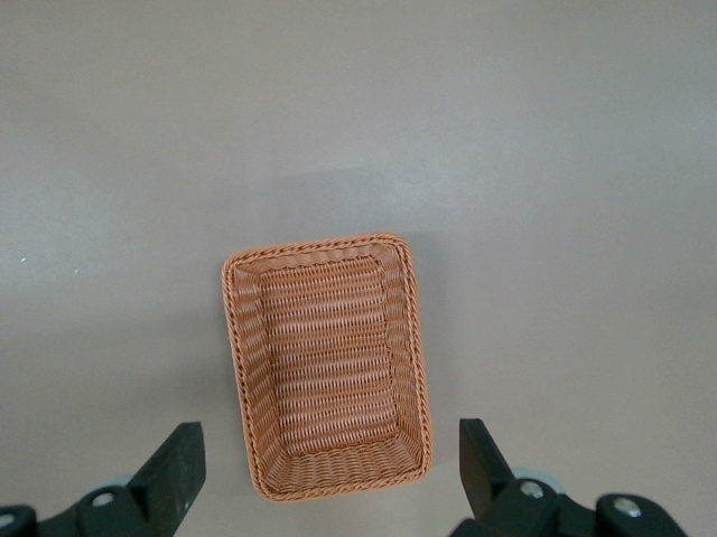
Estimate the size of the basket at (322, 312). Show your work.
Real span ≈ 33.6 cm
Edges: (313, 242), (347, 491)
Span in pixels = √((347 − 313)² + (491 − 242)²) = 251 px
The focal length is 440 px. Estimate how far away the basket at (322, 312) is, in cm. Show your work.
Depth = focal length × real span ÷ span in pixels = 440 × 33.6 ÷ 251 = 58.9 cm
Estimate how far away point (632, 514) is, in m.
0.09
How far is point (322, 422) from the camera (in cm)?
62.6
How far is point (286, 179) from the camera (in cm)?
59.5
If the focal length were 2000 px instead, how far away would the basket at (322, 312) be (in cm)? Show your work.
Depth = focal length × real span ÷ span in pixels = 2000 × 33.6 ÷ 251 = 267.7 cm
